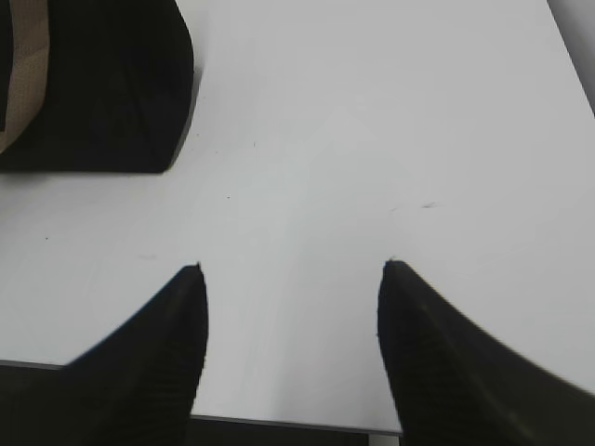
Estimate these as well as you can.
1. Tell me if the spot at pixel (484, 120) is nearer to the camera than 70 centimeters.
yes
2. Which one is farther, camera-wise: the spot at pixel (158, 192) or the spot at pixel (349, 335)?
the spot at pixel (158, 192)
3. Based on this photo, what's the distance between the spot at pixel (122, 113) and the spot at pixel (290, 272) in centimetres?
18.7 centimeters
